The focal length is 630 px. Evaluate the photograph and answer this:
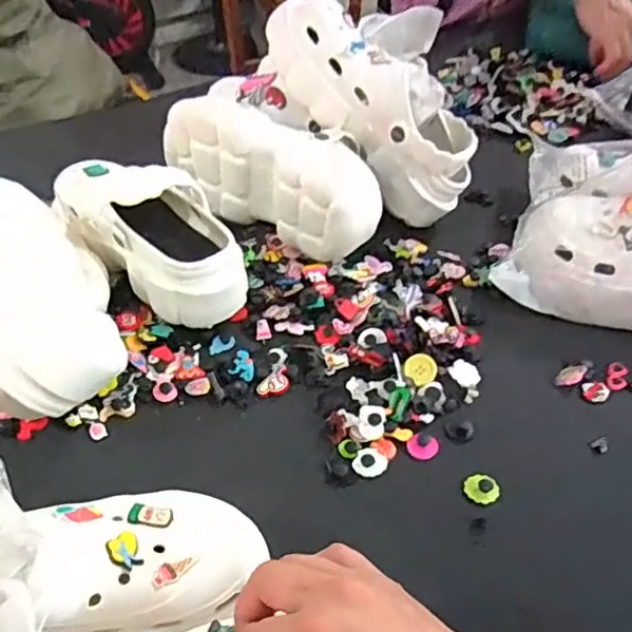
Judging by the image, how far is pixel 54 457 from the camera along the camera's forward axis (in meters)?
0.515

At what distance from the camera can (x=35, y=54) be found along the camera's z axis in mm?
2314

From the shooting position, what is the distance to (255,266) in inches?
27.73

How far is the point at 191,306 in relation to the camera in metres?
0.591

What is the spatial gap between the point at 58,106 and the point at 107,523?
2.247 metres

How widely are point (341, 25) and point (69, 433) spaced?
48.5cm

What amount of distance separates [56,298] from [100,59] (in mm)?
2271

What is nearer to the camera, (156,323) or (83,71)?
(156,323)

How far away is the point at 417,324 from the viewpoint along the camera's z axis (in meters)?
0.615

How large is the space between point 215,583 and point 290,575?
98 mm

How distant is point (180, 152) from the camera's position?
0.764 m

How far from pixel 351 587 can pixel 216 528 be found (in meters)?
0.151

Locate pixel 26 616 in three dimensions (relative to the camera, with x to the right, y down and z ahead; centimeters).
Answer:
(-14.9, 15.4, 29.3)

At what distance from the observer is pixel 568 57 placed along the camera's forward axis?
1.103m

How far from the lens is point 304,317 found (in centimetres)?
63.9

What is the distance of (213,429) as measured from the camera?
54.2cm

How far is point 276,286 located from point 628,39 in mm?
630

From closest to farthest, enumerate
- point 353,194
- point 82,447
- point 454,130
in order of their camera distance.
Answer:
1. point 82,447
2. point 353,194
3. point 454,130

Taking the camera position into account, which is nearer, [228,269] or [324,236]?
[228,269]

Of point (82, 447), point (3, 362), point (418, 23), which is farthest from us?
point (418, 23)

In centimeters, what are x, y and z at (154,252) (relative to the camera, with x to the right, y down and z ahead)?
(-14.8, -5.0, 58.7)

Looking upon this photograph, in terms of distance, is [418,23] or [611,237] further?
[418,23]

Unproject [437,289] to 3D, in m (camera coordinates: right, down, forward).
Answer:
(0.122, -0.018, 0.674)
